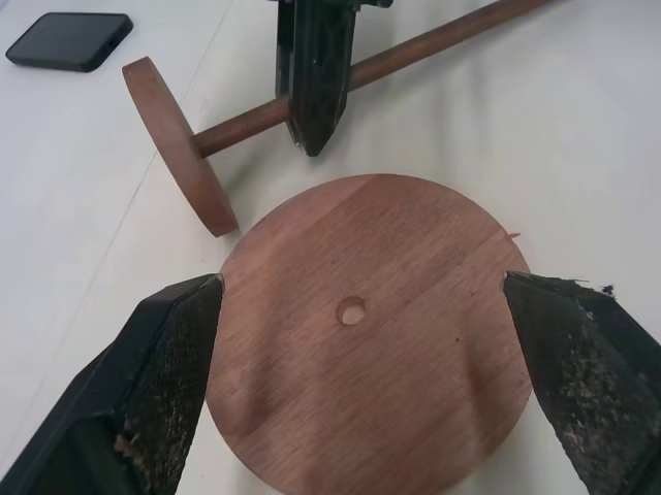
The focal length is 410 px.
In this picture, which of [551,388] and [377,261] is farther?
[377,261]

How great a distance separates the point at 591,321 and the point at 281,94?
196 millimetres

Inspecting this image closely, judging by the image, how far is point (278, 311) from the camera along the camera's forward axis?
0.181 metres

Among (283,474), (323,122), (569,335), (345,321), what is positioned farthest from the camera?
(323,122)

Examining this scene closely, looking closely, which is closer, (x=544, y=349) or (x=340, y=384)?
(x=544, y=349)

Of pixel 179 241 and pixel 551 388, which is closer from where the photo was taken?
pixel 551 388

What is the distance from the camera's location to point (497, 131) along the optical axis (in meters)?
0.209

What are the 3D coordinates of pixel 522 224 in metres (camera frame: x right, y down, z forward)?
(0.085, -0.011, 0.179)

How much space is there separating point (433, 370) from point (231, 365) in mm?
84

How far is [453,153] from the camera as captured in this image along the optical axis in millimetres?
210

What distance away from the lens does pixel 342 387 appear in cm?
15.6

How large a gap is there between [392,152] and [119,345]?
184 millimetres

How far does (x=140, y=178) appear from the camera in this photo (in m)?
0.276

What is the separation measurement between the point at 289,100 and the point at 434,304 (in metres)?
0.120

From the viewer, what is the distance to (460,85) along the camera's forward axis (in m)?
0.232

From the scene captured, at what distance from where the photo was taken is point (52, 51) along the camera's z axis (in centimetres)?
39.3

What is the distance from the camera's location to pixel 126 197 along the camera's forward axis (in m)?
0.272

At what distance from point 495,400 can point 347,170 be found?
0.449 ft

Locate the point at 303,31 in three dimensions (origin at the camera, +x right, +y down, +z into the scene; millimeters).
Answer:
(-11, -93, 171)

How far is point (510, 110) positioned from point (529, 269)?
9.8cm

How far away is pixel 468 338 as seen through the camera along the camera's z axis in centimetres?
15.2

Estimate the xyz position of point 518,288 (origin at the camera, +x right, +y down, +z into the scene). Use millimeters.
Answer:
(45, 9, 96)

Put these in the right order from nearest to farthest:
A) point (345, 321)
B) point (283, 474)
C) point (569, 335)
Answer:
point (569, 335) → point (283, 474) → point (345, 321)
